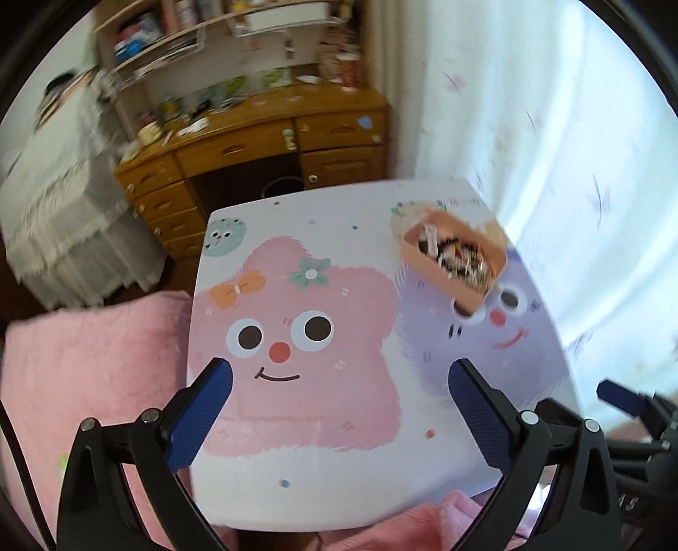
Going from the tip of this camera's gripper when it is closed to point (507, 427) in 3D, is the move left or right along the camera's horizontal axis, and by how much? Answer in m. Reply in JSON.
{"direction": "right", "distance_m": 0.055}

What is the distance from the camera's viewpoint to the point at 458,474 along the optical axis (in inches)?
10.62

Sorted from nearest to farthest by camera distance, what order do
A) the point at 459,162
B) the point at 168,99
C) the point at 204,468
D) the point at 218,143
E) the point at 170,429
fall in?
the point at 170,429
the point at 204,468
the point at 459,162
the point at 218,143
the point at 168,99

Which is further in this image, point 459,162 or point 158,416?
point 459,162

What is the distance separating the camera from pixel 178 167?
83.1cm

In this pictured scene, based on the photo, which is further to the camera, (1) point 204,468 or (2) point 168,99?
(2) point 168,99

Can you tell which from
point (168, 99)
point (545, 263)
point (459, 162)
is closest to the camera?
point (545, 263)

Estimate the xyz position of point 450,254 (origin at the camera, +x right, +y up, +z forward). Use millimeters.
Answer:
(212, 64, 460)

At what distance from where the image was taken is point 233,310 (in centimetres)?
43.1

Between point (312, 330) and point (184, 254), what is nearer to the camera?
point (312, 330)

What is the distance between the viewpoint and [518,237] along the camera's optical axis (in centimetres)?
45.4

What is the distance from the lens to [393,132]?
32.67 inches

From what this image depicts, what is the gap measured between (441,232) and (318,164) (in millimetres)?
663

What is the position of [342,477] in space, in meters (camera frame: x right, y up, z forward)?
(0.006, -0.256, 0.286)

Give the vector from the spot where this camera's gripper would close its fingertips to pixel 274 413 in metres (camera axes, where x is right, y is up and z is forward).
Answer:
(-0.092, -0.147, 0.208)

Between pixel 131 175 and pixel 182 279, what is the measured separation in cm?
64.6

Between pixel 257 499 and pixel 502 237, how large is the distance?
0.67 meters

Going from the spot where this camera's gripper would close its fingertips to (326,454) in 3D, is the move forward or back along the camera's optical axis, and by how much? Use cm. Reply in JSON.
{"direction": "forward", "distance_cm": 17.4}

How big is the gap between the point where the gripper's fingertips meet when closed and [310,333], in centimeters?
27.8

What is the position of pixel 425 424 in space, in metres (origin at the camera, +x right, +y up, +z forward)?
(0.123, -0.192, 0.316)

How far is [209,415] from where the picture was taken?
86 millimetres

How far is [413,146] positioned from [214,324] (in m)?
0.71

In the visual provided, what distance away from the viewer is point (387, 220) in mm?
522

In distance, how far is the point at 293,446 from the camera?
312mm

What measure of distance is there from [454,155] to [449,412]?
2.053 feet

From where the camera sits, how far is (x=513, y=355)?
35.3 cm

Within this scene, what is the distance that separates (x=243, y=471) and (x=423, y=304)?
0.39 metres
